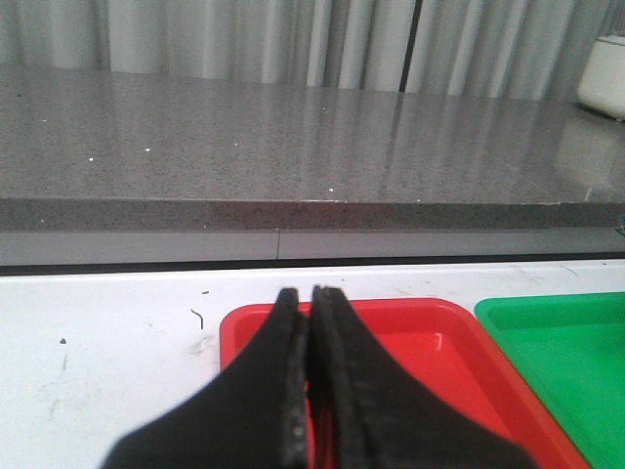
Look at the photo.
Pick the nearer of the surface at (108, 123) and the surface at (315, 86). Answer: The surface at (108, 123).
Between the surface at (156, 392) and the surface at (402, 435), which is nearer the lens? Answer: The surface at (402, 435).
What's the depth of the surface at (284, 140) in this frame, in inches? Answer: 29.9 in.
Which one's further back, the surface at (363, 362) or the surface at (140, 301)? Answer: The surface at (140, 301).
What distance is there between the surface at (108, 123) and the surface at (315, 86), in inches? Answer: 21.5 in.
